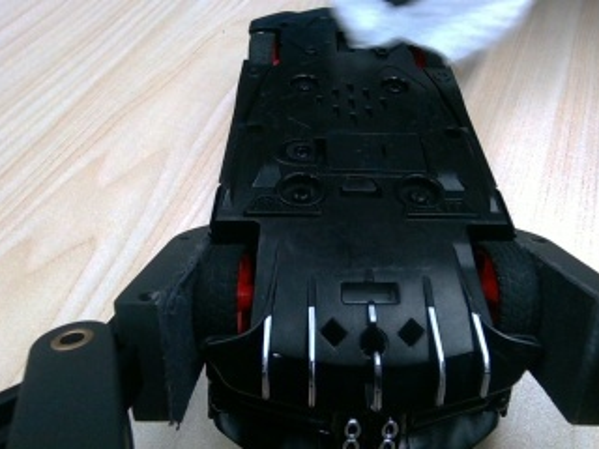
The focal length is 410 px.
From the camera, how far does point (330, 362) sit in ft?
0.207

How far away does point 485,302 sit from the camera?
68mm

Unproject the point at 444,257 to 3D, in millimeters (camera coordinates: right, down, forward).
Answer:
(27, 6, 73)

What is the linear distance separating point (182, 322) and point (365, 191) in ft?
0.142

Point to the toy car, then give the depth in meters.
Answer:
(364, 232), 0.077 meters

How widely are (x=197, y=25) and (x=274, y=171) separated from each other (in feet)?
0.474

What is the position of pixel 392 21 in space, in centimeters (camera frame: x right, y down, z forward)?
(2.8, -6.2, 12.2)

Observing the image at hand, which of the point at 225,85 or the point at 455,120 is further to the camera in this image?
the point at 225,85

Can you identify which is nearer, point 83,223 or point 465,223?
point 465,223

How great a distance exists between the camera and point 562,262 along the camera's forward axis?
0.072 meters

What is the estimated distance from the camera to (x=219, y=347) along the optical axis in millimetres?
70

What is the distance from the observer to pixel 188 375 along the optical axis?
7.4 cm

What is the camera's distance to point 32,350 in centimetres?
6.0

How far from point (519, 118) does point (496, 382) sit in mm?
113

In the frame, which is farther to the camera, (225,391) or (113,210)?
(113,210)

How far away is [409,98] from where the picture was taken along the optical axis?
10.2 centimetres

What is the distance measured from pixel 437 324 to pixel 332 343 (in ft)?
0.057

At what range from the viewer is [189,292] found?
74 mm
